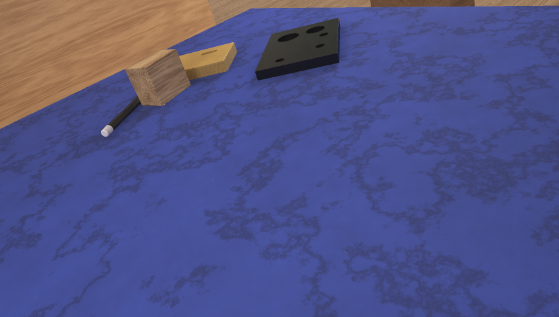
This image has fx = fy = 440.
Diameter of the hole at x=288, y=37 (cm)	3.1
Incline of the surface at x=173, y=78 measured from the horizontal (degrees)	90
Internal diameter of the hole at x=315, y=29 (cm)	2.6
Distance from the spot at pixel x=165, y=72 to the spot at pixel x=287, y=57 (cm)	15.4
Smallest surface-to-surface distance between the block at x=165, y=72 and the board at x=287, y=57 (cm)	10.0
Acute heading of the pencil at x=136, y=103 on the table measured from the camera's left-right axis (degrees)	77
